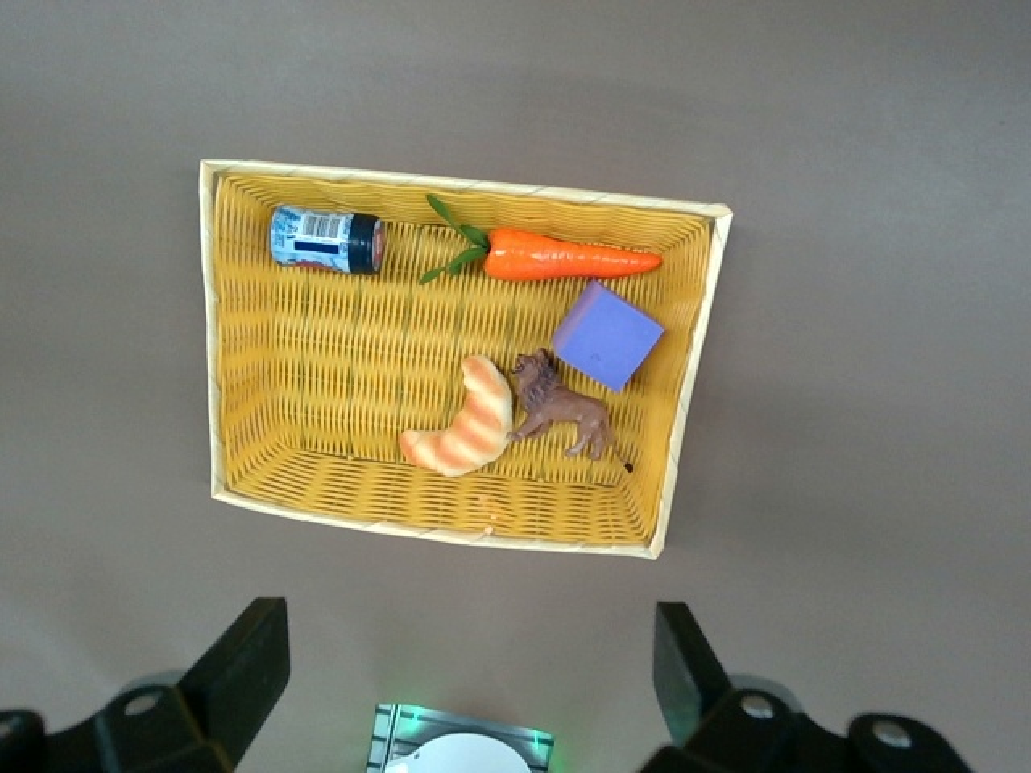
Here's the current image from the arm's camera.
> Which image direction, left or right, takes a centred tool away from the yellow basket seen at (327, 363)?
right
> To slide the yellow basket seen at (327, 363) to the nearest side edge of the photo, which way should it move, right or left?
left
